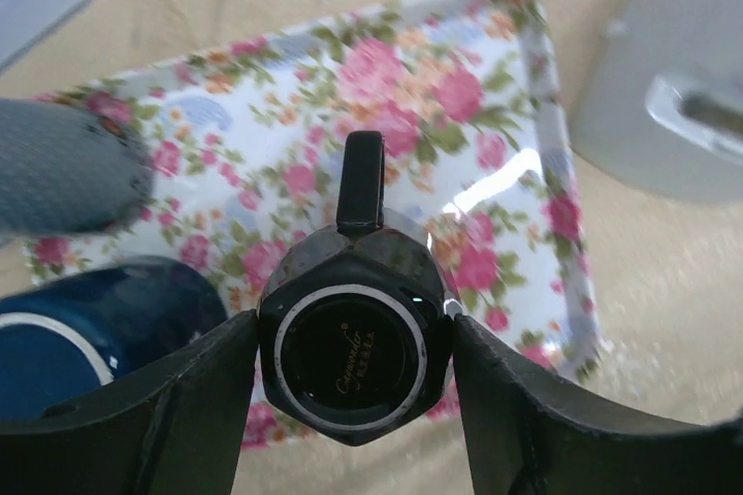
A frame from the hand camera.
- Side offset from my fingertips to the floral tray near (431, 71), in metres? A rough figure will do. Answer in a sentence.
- It's 0.04m to the right.
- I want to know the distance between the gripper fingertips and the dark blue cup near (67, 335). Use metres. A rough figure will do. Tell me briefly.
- 0.11m from the fingertips.
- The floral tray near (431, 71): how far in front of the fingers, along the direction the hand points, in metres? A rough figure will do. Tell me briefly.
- Around 0.14m to go.
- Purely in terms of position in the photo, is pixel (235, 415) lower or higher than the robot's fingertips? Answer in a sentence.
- In the photo, pixel (235, 415) appears lower than the robot's fingertips.
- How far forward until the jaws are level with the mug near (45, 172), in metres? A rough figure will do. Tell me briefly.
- 0.06m along the approach axis.
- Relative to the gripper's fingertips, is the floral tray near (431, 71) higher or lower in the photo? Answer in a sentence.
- In the photo, the floral tray near (431, 71) appears higher than the gripper's fingertips.
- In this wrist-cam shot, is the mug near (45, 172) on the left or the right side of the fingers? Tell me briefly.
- Left.
